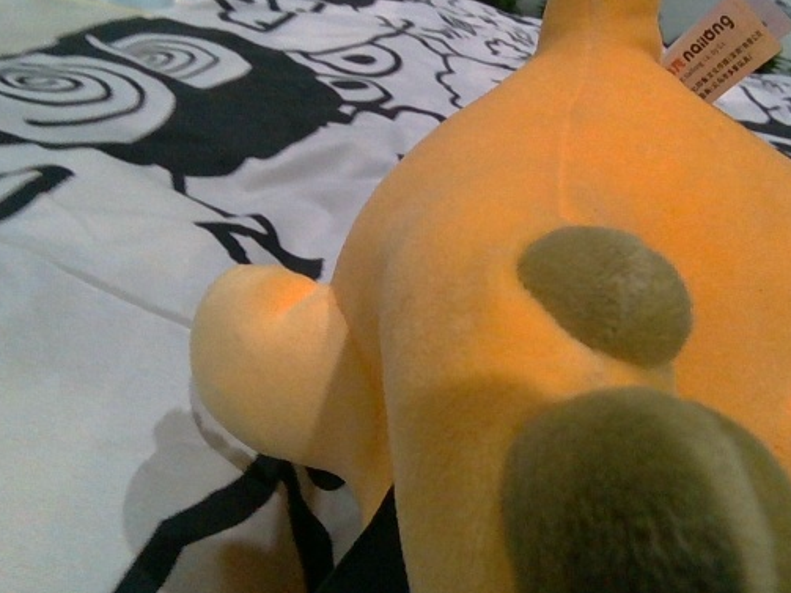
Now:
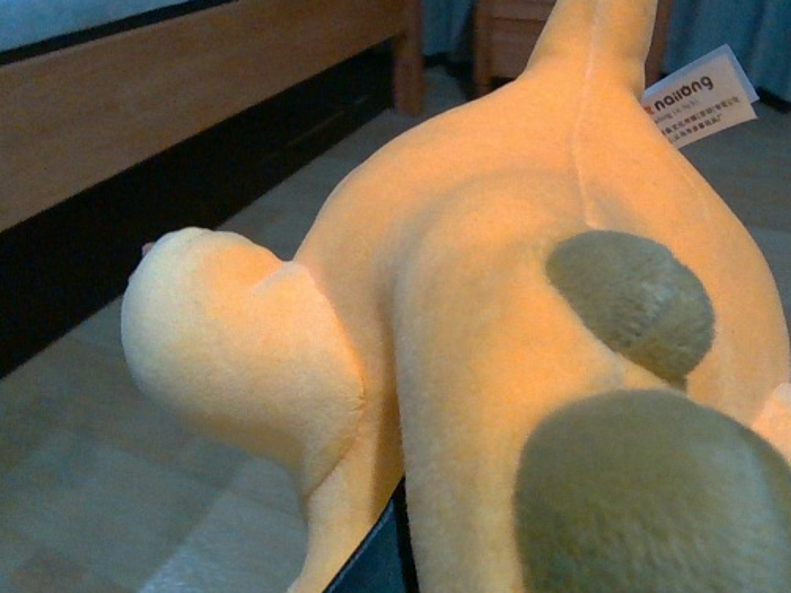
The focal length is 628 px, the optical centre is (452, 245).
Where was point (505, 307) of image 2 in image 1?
moved
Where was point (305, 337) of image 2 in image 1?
moved
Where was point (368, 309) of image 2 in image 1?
moved
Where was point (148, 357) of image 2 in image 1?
moved
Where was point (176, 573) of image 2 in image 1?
out of view
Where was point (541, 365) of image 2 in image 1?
moved
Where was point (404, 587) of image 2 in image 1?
on the gripper
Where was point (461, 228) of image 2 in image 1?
moved
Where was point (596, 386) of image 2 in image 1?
on the gripper
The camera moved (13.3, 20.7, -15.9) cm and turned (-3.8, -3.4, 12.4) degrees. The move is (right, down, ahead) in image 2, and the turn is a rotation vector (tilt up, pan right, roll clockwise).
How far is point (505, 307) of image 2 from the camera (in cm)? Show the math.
In image 1: it moved, so can't triangulate
Estimated depth ≈ 6.9 cm
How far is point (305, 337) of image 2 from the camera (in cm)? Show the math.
In image 1: it moved, so can't triangulate
Estimated depth ≈ 11.9 cm
